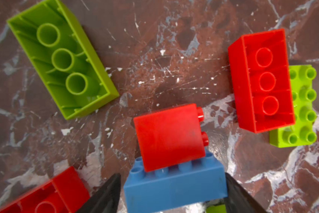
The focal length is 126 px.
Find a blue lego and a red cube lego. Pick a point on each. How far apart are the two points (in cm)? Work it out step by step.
Blue lego: at (174, 191), depth ≈ 7.8 cm
Red cube lego: at (168, 137), depth ≈ 7.6 cm
Gap in the image plane ≈ 3.2 cm
Depth gap = 7.8 − 7.6 = 0.2 cm
Straight-line distance = √(gap in the image plane² + depth gap²) = √(3.2² + 0.2²) = 3.2 cm
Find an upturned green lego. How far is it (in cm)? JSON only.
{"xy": [61, 57], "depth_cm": 8.1}
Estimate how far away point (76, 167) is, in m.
0.103
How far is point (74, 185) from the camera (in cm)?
9.3
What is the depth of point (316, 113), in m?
0.118
